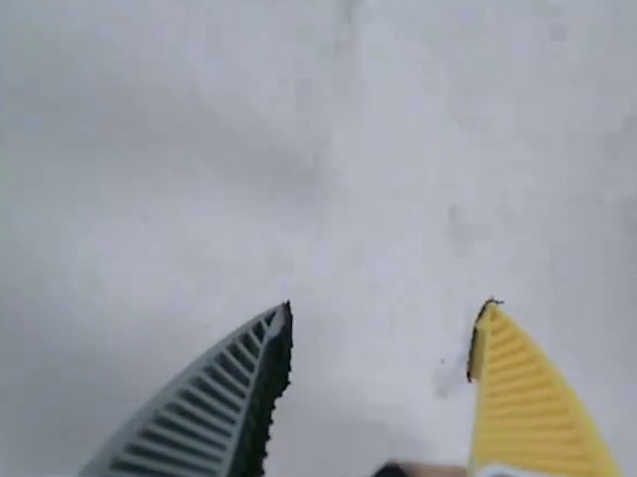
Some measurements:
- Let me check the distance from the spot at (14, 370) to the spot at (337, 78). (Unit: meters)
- 0.173 meters
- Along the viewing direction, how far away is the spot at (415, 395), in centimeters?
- 21.5 centimeters
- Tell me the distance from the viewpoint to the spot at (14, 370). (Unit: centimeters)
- 21.1 centimeters
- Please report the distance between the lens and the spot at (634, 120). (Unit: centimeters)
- 17.6 centimeters
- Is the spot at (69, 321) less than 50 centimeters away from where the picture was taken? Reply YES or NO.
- YES
